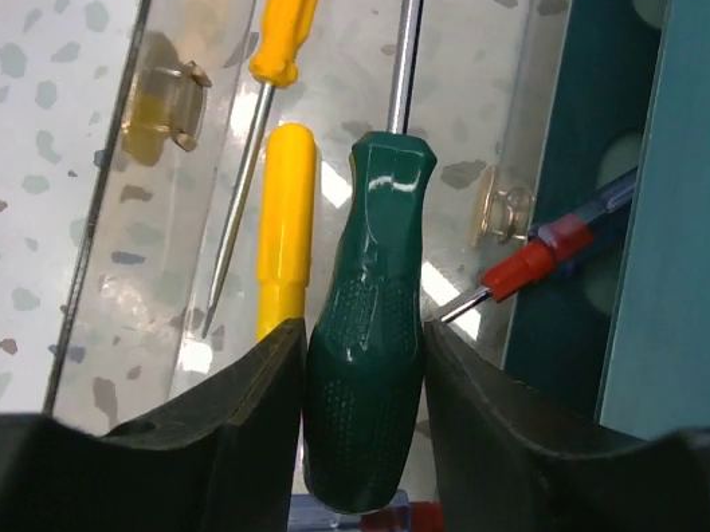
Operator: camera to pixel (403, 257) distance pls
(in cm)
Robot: 13.2 cm.
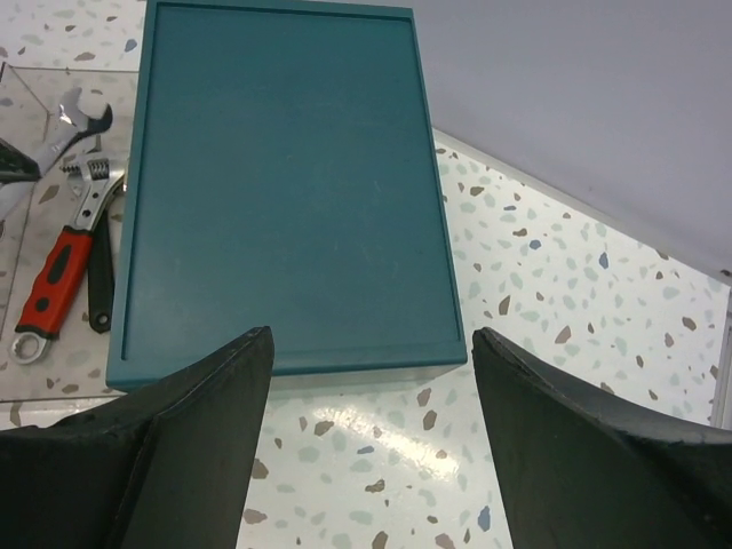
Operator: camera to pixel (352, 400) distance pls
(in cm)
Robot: 44.4 cm.
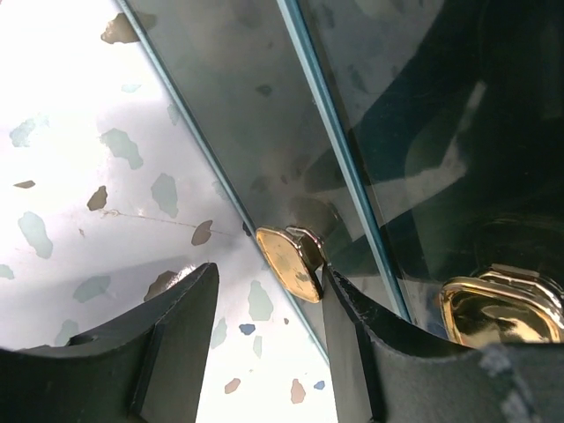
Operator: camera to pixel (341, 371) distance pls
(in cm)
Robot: 9.5 cm.
